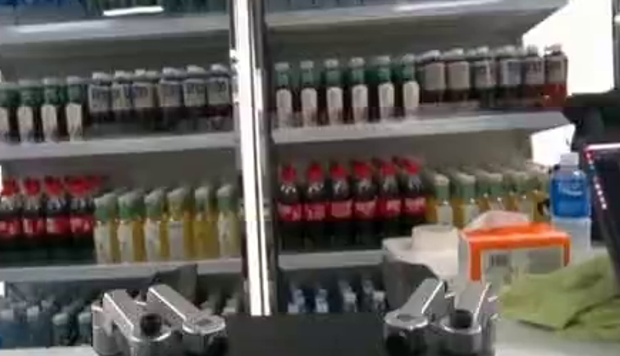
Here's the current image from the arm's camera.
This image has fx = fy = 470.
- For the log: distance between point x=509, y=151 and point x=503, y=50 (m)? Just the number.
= 0.45
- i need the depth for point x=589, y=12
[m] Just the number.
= 1.86
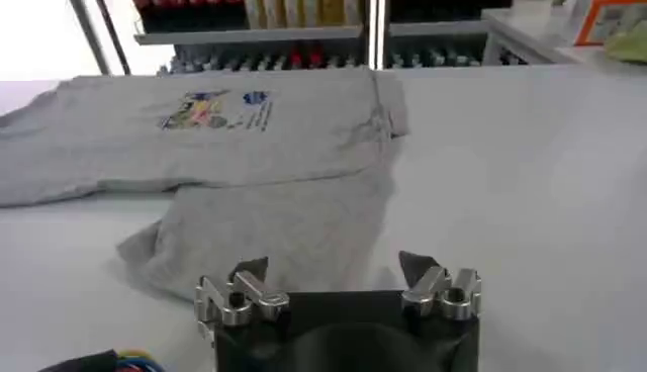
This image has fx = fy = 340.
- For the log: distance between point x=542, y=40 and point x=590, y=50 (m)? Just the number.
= 0.10
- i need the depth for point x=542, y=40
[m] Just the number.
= 0.73
